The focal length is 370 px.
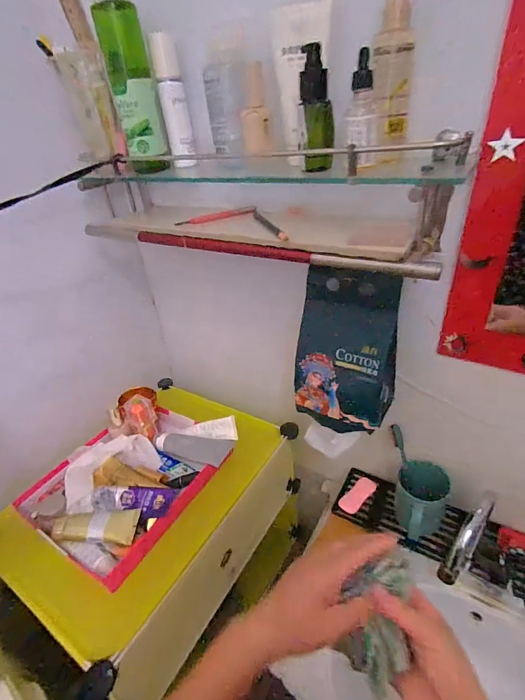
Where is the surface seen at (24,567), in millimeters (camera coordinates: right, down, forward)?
(-338, 309, 521)

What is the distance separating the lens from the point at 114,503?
23.01 inches

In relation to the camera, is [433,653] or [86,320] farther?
[86,320]

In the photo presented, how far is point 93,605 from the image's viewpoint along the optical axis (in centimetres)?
48.0

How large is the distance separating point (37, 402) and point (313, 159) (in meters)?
0.642

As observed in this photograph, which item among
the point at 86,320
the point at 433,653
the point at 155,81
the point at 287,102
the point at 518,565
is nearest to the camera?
the point at 433,653

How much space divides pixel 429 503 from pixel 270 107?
0.620 meters

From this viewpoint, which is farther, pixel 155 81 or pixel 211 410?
pixel 211 410

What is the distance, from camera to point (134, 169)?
55.0 centimetres

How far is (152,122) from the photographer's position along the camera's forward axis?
523 mm

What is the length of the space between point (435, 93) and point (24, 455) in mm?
841

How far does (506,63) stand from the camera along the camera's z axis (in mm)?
356

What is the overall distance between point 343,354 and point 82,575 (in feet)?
1.550

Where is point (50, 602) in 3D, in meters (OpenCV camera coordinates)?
(-0.282, 0.336, 0.487)

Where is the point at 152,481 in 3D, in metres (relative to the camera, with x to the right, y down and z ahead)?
(-0.193, 0.231, 0.640)

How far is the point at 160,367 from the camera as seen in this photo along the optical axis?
904 millimetres

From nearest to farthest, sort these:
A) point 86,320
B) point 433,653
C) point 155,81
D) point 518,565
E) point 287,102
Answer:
point 433,653
point 287,102
point 155,81
point 518,565
point 86,320

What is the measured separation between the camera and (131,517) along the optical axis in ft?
1.858

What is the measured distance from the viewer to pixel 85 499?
604 mm

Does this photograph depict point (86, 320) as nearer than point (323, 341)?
No

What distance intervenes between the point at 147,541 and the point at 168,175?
557 millimetres

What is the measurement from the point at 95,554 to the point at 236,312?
1.537ft

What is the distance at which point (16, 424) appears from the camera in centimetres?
66.2
